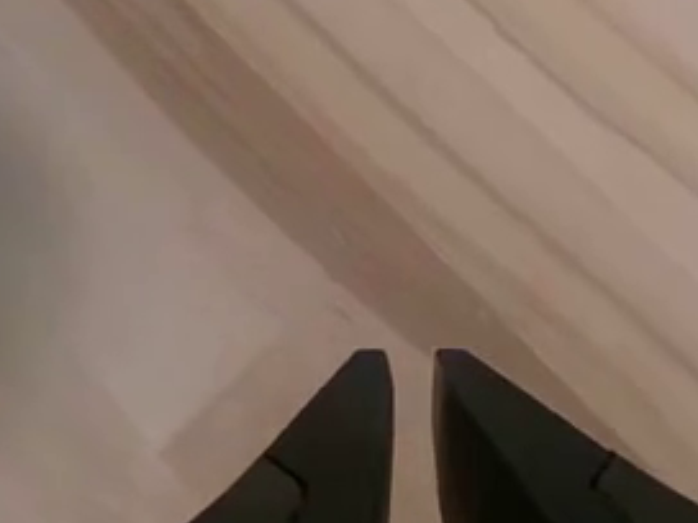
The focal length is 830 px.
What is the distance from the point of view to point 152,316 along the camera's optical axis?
9.17 inches

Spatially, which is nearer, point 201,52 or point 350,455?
point 350,455

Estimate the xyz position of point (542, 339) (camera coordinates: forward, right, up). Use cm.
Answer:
(22.7, 5.2, -2.1)

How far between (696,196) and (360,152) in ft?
0.312

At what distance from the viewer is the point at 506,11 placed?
0.246 m

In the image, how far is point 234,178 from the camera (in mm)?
240

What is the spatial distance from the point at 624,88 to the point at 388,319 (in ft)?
0.314

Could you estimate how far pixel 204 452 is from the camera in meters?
0.225

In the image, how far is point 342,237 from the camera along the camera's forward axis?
235mm

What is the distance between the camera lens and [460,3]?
247 millimetres

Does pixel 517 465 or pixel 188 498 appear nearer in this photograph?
pixel 517 465

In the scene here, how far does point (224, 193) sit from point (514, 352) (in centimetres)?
9.3

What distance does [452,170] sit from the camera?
0.237m

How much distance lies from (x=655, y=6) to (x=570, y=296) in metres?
0.091

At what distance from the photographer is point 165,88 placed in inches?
9.68

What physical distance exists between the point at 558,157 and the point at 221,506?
19.1cm

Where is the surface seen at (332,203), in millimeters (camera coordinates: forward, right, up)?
(237, -5, 16)

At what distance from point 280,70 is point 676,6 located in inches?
4.66

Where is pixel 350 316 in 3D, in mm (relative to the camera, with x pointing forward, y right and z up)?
(231, 0, -15)

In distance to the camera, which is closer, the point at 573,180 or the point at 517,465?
the point at 517,465

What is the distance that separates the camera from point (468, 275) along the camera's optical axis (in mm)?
231
